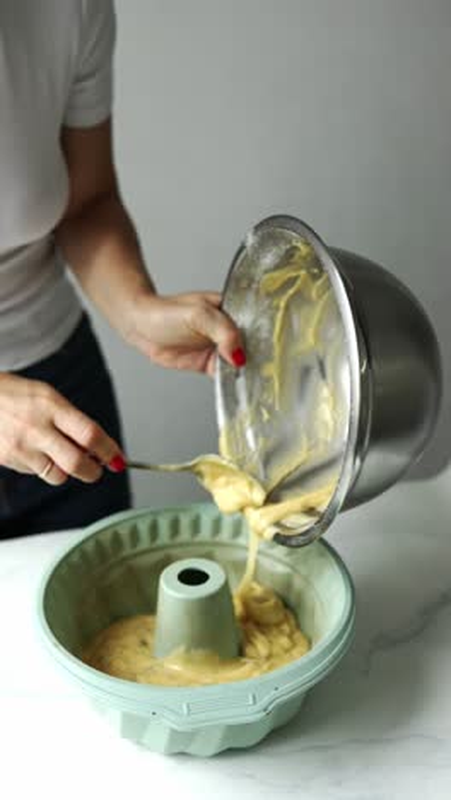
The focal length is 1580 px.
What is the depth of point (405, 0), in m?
1.81
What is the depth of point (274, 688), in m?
1.06
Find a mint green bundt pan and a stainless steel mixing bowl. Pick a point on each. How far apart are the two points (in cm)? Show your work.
Mint green bundt pan: at (134, 588), depth ≈ 126.2 cm
Stainless steel mixing bowl: at (325, 373), depth ≈ 125.6 cm
Gap in the image plane ≈ 23.0 cm
Depth gap = 126.2 - 125.6 = 0.6 cm
Distance = sqrt(gap in the image plane^2 + depth gap^2) = sqrt(23.0^2 + 0.6^2) = 23.0 cm
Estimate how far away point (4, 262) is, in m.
1.36
